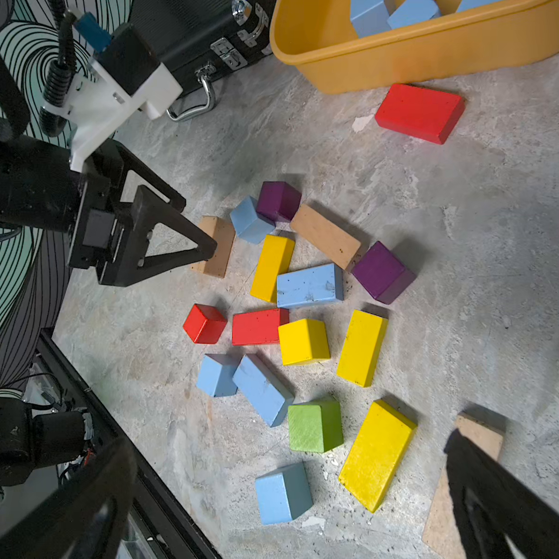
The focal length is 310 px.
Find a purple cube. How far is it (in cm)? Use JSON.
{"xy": [384, 276], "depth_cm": 22.1}
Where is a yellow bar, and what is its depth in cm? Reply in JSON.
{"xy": [387, 429], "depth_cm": 21.3}
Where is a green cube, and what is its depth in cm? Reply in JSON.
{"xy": [316, 422], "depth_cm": 22.8}
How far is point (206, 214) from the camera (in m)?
0.397
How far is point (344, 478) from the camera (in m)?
0.222
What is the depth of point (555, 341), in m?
0.184
